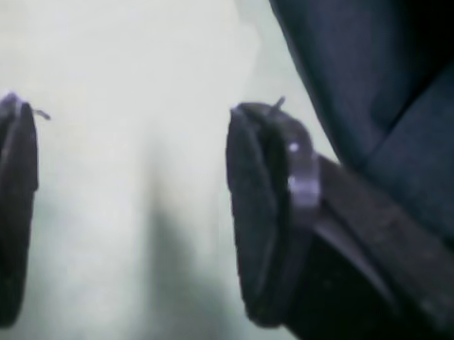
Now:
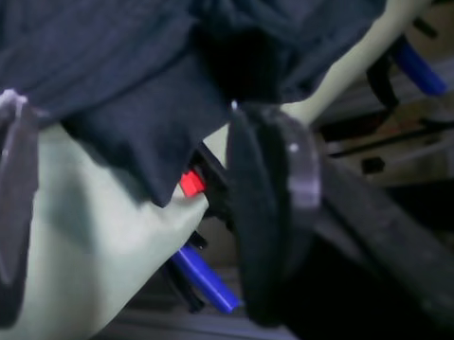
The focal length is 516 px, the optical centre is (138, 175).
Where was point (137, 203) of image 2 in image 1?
hidden
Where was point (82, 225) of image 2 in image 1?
hidden
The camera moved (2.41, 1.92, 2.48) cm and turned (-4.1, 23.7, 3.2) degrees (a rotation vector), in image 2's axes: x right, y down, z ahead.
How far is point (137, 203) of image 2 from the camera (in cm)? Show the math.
Match in image 1: hidden, so can't triangulate
Estimated depth ≈ 22.0 cm
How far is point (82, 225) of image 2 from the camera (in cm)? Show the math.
Match in image 1: hidden, so can't triangulate
Estimated depth ≈ 20.4 cm
